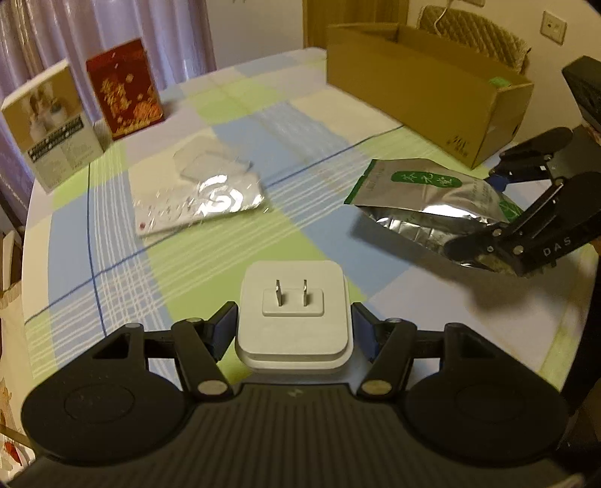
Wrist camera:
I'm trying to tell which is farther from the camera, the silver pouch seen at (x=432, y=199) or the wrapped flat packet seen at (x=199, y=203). The wrapped flat packet lies farther out.
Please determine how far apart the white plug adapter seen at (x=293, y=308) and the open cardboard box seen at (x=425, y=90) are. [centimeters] I get 36 centimeters.
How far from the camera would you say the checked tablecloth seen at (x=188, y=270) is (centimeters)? About 25 centimeters.
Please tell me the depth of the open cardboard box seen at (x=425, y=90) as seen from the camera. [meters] That's 0.32 meters.
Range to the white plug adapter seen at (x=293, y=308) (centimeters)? 13 centimeters from the camera.
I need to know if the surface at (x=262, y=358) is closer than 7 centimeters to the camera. no
